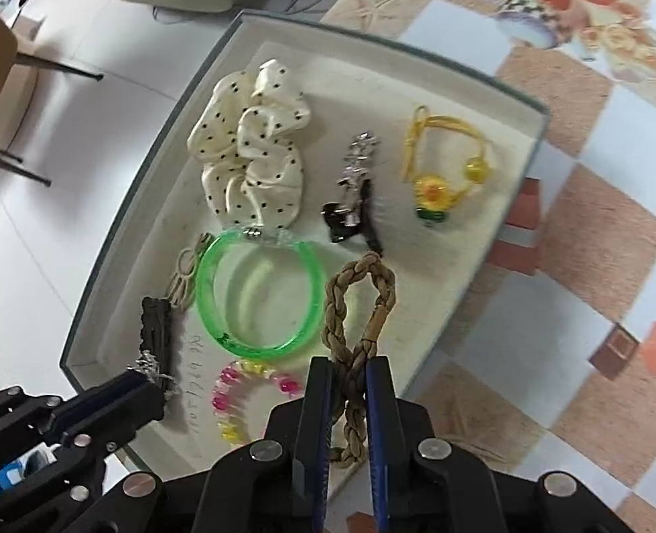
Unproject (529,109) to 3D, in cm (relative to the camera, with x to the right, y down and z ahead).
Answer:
(9.8, -7.8, 17.6)

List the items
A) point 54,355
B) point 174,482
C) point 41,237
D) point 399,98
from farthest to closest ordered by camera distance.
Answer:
point 41,237, point 54,355, point 399,98, point 174,482

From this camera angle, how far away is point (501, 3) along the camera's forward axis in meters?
0.214

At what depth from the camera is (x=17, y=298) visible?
1.298m

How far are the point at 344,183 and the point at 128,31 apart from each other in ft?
5.113

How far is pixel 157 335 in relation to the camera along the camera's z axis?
25.4cm

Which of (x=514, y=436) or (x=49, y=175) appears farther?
(x=49, y=175)

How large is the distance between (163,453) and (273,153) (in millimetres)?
208

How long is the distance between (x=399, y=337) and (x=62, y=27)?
7.725 ft

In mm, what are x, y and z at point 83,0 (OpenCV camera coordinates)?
(-1290, -1376, 1531)

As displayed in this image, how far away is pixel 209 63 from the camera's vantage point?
247 mm

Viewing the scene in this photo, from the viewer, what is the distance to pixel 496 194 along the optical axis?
0.661ft

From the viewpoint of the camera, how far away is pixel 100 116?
1.224 metres

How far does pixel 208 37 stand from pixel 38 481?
4.145 ft

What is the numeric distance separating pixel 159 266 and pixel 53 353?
126.0 centimetres

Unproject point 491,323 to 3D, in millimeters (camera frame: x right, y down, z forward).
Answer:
(83, 29, 197)

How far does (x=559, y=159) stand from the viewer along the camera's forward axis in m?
0.193

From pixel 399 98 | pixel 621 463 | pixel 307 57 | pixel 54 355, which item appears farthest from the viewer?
pixel 54 355

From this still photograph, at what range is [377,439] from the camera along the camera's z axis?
8.5 centimetres

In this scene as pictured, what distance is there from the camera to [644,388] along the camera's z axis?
0.160 m

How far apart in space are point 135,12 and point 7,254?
3.699 ft

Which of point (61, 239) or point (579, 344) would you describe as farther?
point (61, 239)

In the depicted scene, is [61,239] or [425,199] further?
[61,239]
